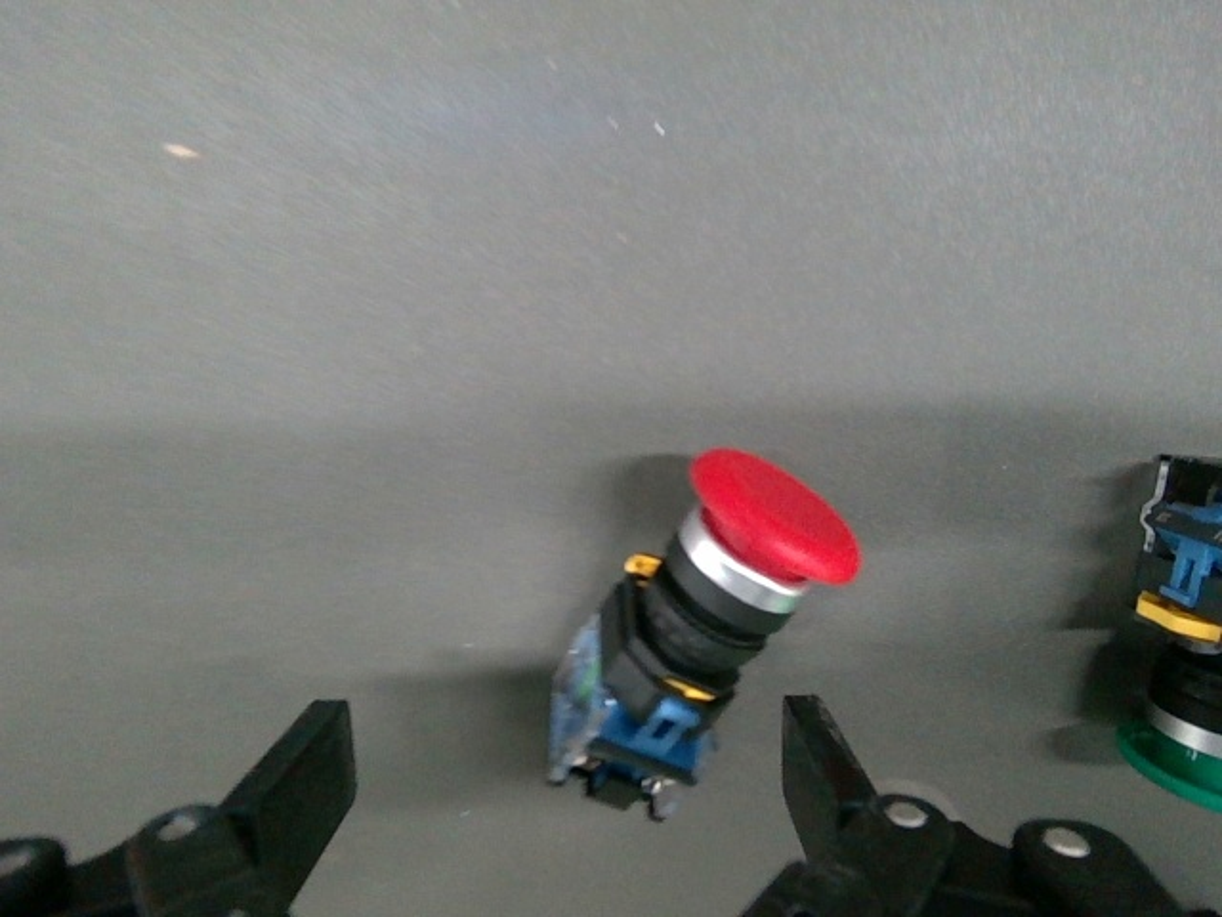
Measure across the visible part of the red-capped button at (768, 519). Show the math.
True size ≈ 3.6 cm
Opposite edges: (694, 463), (848, 579)
Apparent size = √((848 - 694)² + (579 - 463)²) = 193 px
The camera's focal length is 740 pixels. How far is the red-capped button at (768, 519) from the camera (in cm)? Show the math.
Distance = focal length · true size / apparent size = 740 · 3.6 / 193 = 13.8 cm
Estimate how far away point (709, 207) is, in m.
0.165
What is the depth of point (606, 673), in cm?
15.3
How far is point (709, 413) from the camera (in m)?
0.177
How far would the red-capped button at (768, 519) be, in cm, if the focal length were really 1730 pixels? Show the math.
Distance = focal length · true size / apparent size = 1730 · 3.6 / 193 = 32.3 cm
